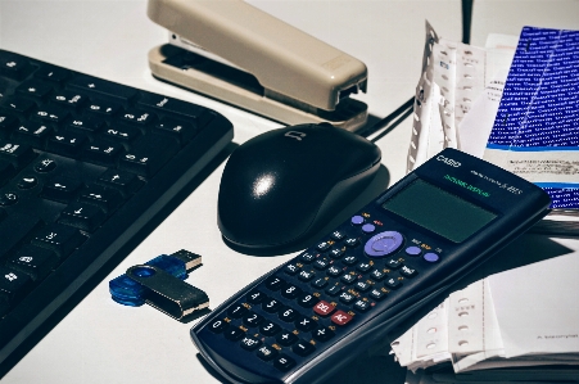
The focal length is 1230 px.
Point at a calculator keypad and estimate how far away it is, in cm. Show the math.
Location: (322, 293)
Edges: (233, 342), (410, 242)
Apparent size = sqrt((410 - 233)**2 + (342 - 242)**2) = 203 px
Actual size ~ 9.9 cm
Depth = focal length * actual size / apparent size = 1230 * 9.9 / 203 = 60.0 cm
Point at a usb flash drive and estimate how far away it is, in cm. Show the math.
Location: (161, 262)
Edges: (112, 297), (198, 254)
Apparent size = sqrt((198 - 112)**2 + (297 - 254)**2) = 96 px
Actual size ~ 5.0 cm
Depth = focal length * actual size / apparent size = 1230 * 5.0 / 96 = 64.1 cm
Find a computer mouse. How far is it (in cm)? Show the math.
Location: (292, 184)
Edges: (218, 221), (371, 143)
Apparent size = sqrt((371 - 218)**2 + (221 - 143)**2) = 172 px
Actual size ~ 9.3 cm
Depth = focal length * actual size / apparent size = 1230 * 9.3 / 172 = 66.5 cm
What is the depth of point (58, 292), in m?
0.617
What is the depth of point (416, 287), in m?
0.592
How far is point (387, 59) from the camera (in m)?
0.863
